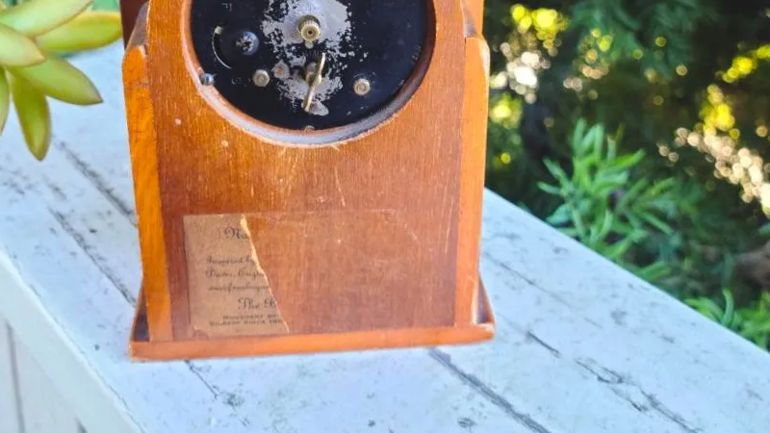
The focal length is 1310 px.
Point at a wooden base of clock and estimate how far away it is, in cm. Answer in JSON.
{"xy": [309, 341], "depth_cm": 46.8}
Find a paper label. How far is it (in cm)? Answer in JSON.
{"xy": [227, 279], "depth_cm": 45.6}
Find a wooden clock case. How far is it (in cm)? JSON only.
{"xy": [307, 190], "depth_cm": 44.5}
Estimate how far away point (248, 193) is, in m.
0.444
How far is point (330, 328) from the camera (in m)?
0.468
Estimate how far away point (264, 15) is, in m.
0.423
